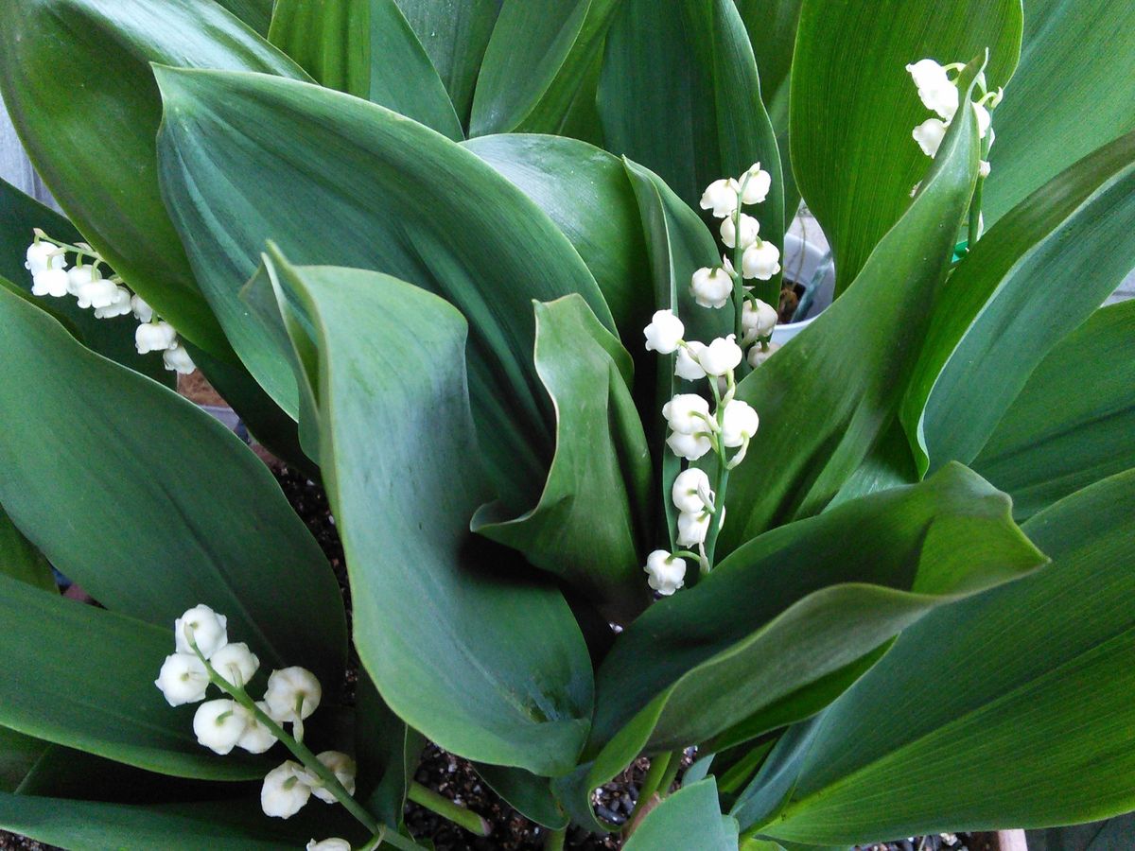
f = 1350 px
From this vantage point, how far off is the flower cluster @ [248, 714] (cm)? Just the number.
35.6
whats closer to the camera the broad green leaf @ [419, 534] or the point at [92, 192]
broad green leaf @ [419, 534]
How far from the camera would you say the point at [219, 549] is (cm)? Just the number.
40.7
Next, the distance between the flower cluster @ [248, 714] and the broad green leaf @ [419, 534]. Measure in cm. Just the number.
7.9
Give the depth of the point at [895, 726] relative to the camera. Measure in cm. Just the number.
39.4
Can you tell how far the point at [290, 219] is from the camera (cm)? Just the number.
36.7
